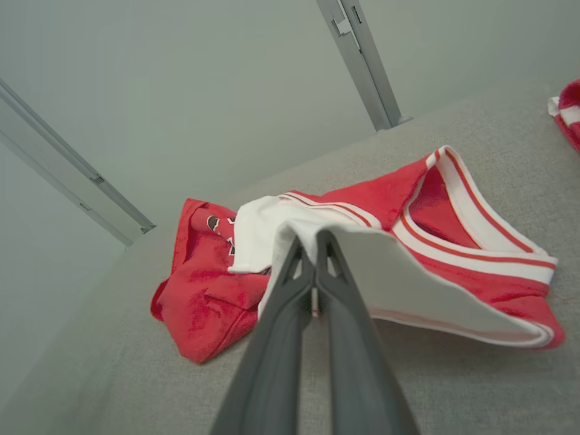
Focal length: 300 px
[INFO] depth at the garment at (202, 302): 27.0 cm
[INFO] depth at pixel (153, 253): 53.0 cm
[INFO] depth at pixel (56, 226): 94.1 cm
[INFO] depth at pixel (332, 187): 35.0 cm
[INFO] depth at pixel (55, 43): 76.9 cm
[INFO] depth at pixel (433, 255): 18.8 cm
